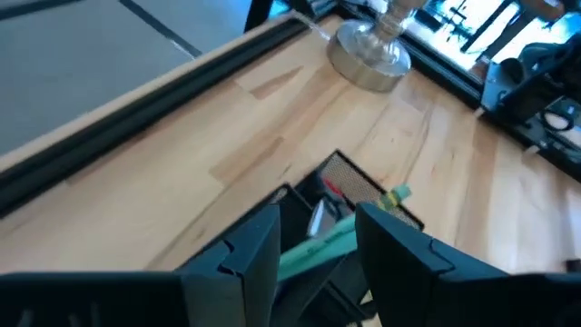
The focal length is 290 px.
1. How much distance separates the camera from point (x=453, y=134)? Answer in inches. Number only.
17.6
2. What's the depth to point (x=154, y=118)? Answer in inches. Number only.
11.0
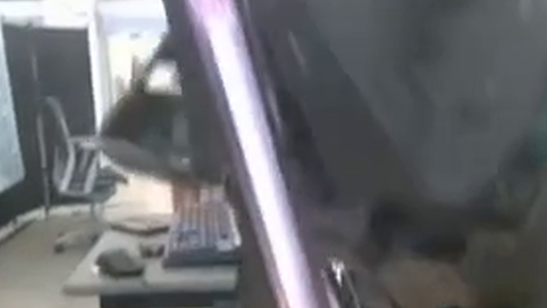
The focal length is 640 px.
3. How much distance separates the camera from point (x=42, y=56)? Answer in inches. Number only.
185.4
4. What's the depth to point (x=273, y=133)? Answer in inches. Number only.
4.6
